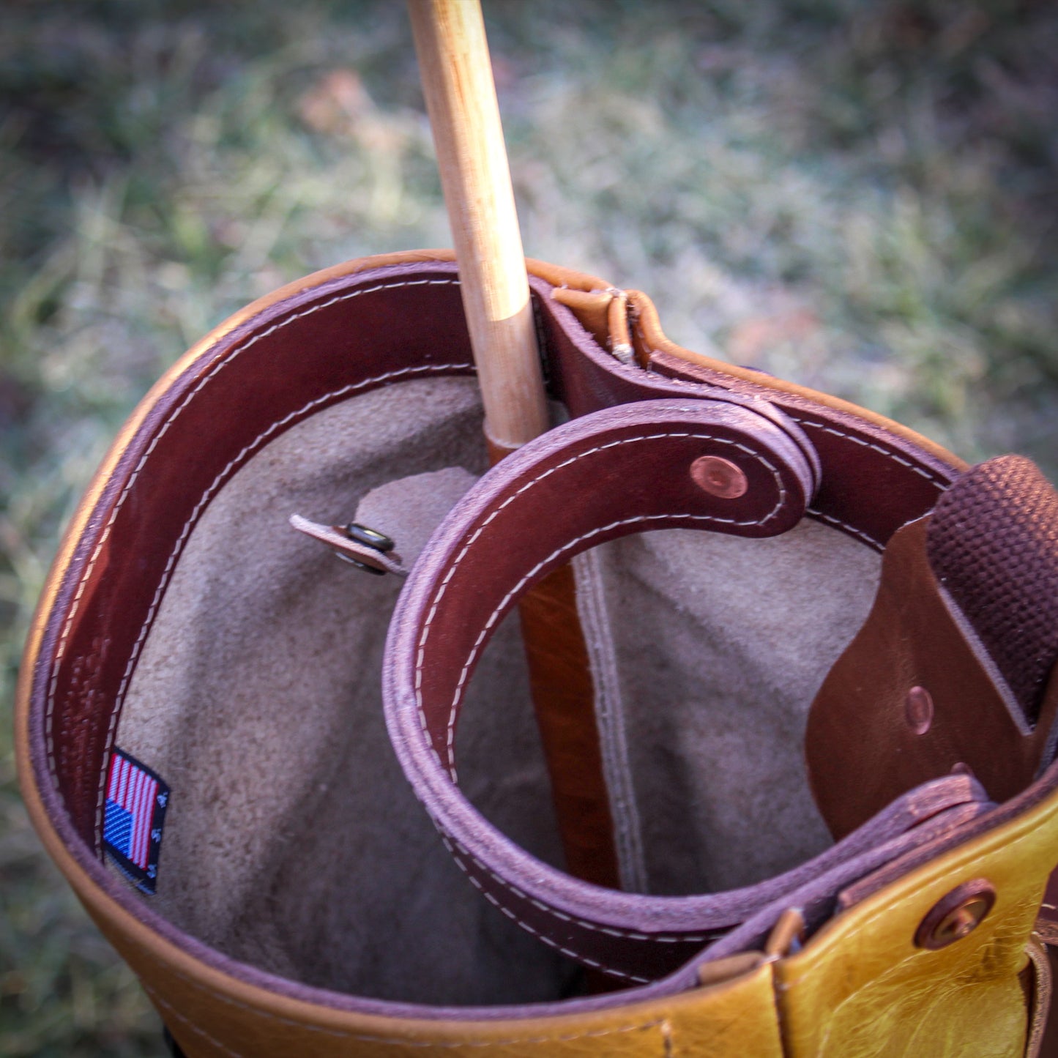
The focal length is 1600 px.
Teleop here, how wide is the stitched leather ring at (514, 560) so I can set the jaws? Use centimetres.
Around 14 cm.

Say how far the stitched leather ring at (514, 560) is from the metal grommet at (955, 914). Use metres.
Around 0.15 m.

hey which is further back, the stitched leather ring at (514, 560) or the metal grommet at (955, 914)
The stitched leather ring.

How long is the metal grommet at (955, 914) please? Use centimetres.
Around 2 cm.

